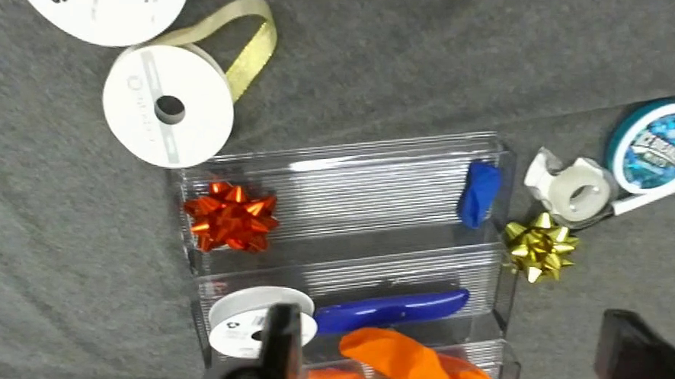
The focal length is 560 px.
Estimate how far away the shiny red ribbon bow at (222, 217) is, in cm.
42.0
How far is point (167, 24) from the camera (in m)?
0.339
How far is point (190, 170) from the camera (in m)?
0.412
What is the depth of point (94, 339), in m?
0.497
